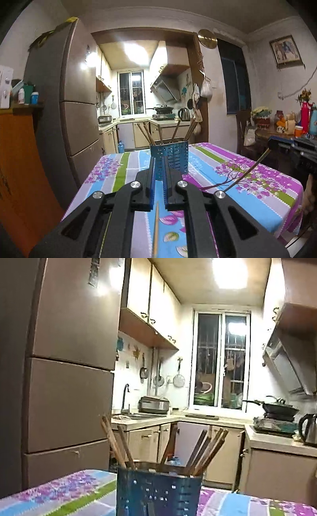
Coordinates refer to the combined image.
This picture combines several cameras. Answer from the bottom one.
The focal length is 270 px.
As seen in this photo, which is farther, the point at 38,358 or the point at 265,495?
the point at 265,495

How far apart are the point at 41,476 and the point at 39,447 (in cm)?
11.3

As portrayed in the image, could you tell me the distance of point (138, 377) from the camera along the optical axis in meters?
3.305

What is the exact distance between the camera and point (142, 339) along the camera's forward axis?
3.124 meters

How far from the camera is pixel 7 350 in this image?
3.094 ft

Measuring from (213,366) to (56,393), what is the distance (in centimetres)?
289.9

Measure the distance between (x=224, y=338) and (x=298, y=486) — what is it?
8.273 ft

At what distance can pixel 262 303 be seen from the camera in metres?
3.201

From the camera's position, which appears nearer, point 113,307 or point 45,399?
point 45,399

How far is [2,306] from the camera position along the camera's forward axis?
3.249ft

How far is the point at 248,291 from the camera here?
9.684 ft

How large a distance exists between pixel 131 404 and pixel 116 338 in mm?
1769

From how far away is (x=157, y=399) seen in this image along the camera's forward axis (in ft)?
10.707

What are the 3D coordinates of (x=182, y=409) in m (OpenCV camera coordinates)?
(0.319, 0.286, 3.582)

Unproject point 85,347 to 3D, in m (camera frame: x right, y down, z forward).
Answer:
(-0.311, -0.179, 1.146)

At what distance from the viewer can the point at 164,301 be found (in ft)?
9.436

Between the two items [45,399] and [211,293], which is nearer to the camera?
[45,399]
